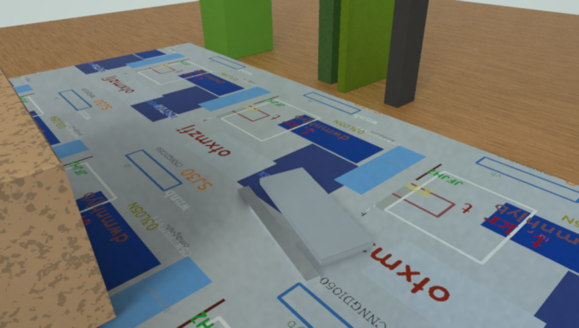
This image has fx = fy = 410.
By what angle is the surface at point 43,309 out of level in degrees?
90°
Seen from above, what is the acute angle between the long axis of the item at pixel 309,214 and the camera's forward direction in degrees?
25°
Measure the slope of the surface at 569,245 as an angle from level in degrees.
0°
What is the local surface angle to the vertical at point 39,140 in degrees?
90°
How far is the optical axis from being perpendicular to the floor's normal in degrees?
31°
